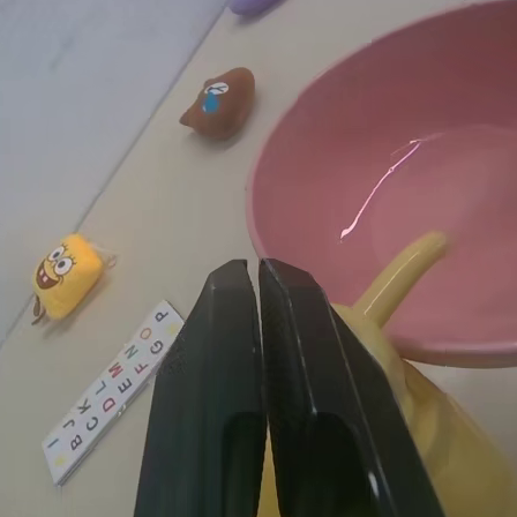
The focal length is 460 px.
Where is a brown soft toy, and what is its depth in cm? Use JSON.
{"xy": [219, 110], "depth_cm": 51.2}
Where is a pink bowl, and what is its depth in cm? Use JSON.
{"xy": [452, 127], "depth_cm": 20.6}
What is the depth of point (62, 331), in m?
0.54
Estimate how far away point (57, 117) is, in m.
0.60
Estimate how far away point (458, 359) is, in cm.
12.2
